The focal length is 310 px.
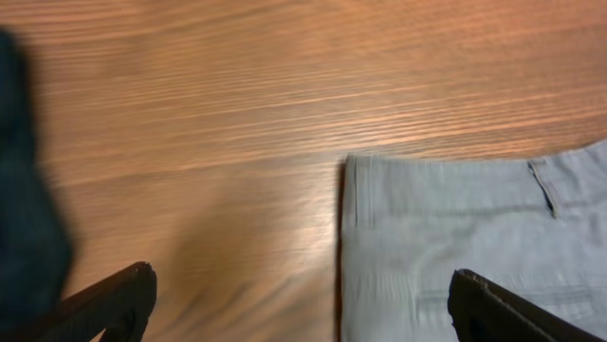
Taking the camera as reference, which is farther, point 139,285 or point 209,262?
point 209,262

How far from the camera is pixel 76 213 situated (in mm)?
229

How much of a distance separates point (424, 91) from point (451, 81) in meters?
0.027

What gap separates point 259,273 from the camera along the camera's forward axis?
225 mm

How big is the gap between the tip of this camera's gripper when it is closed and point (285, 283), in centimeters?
13.8

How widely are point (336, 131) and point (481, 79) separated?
13.5 centimetres

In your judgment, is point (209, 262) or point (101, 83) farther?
point (101, 83)

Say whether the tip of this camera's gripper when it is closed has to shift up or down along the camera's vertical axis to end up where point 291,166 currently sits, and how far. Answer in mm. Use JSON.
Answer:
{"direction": "up", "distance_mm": 38}

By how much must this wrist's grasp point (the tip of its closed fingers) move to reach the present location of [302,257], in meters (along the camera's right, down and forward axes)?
(-0.001, 0.030, 0.133)

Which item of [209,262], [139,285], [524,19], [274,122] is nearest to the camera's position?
[139,285]

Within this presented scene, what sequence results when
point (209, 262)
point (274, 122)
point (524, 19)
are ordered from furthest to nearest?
1. point (524, 19)
2. point (274, 122)
3. point (209, 262)

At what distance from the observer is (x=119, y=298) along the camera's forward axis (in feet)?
0.253

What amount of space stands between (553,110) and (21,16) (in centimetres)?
45.9

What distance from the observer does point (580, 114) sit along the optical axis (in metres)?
0.258

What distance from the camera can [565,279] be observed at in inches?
9.05

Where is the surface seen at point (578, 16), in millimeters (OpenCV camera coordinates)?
(248, -140, 277)

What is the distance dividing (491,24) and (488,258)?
20.4 centimetres

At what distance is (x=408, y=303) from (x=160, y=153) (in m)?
0.219

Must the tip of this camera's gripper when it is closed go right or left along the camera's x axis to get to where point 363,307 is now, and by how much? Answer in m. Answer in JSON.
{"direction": "right", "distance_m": 0.044}

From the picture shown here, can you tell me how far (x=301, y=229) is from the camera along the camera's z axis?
0.761 ft

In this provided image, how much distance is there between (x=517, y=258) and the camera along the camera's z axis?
0.232 meters

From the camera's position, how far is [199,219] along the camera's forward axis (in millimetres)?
231

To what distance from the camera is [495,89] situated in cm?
26.0

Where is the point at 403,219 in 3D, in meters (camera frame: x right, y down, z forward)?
(0.076, 0.037, 0.236)

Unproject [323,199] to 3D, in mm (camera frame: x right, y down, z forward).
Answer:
(15, 21, 237)

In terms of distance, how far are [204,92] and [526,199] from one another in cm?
27.2

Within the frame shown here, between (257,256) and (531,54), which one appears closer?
(257,256)
